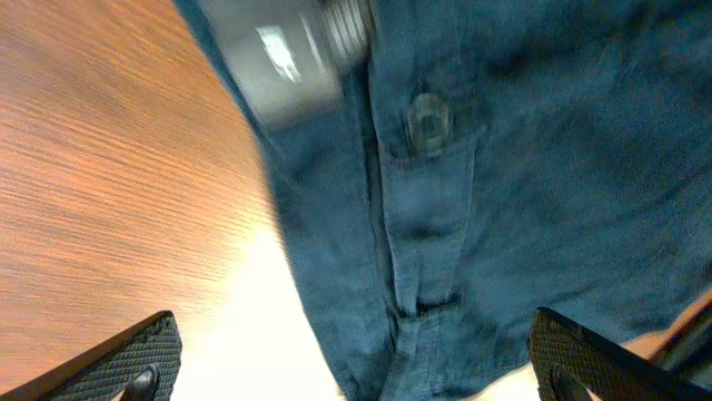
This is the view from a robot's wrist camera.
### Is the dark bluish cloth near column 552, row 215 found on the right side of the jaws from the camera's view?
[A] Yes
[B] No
A

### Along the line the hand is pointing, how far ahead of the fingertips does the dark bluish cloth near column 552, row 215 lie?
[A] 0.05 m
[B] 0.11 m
B

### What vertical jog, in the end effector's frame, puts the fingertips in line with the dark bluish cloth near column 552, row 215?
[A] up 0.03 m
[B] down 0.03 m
B

